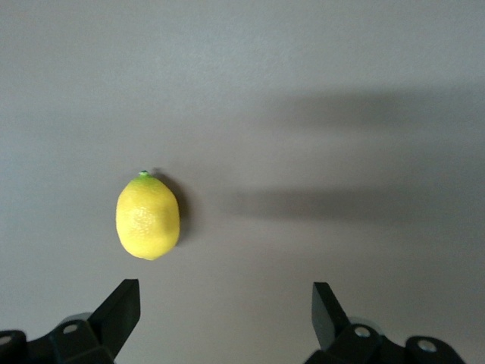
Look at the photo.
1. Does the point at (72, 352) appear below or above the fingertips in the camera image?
below
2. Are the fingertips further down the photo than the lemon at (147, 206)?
yes
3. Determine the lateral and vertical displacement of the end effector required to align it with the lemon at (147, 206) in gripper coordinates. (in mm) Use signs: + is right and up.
(-83, 31)
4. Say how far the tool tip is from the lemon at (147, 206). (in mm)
149
